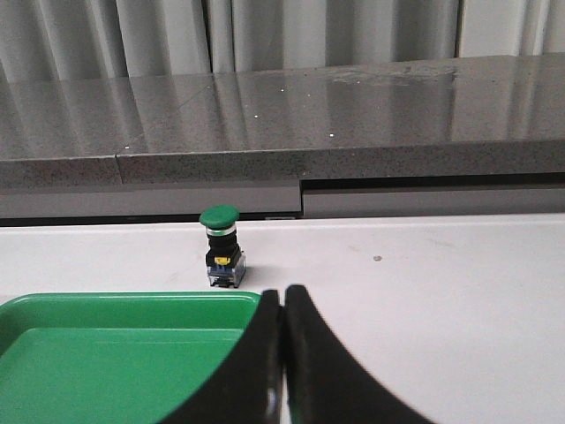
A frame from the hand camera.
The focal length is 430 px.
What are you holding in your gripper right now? I don't appear to be holding anything.
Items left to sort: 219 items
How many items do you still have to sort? 219 items
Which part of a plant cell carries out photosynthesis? The chloroplast
Estimate how far point (182, 189) lies from the spot seen at (221, 247) in the physical scene. Answer in mm. Answer in JSON. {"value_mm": 167}
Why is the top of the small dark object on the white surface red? Its top isn't red; it's green.
Would the green tray seen at (106, 353) be farther from the viewpoint than point (311, 200)? Answer in JSON. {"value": false}
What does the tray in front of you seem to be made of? It seems to be made of plastic.
Guess how far point (512, 284) is from the lens. Answer in mm. Answer in JSON. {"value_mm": 415}
Who's farther from the camera here, the spot seen at (221, 247) or point (264, 14)? Answer in JSON. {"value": "point (264, 14)"}
